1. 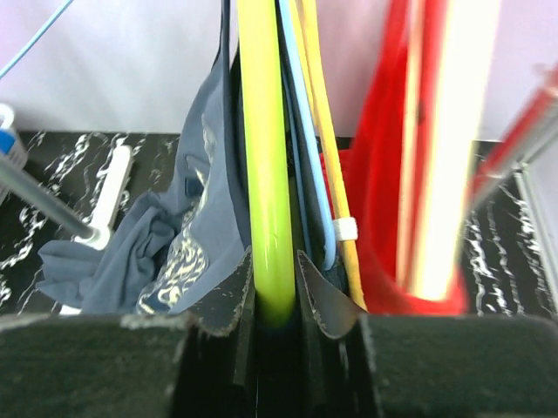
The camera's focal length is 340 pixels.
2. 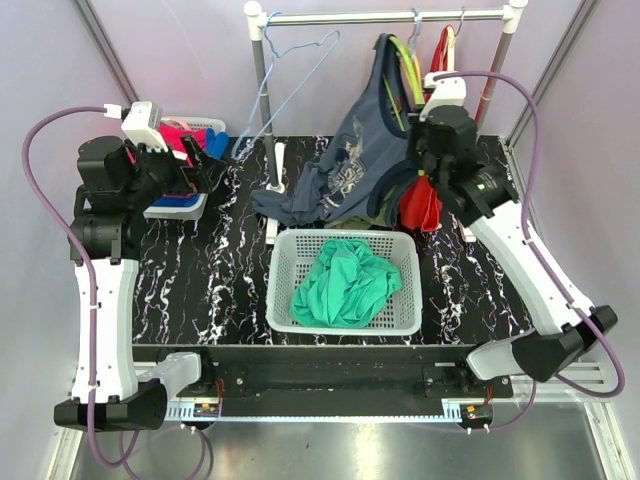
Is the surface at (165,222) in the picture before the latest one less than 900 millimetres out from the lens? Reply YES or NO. YES
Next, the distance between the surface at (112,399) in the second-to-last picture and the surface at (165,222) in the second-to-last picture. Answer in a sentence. The vector from the surface at (112,399) in the second-to-last picture to the surface at (165,222) in the second-to-last picture has a length of 504 millimetres.
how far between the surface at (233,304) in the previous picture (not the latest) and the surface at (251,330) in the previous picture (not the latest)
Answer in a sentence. A straight line from the surface at (233,304) in the previous picture (not the latest) to the surface at (251,330) in the previous picture (not the latest) would be 12 millimetres long.
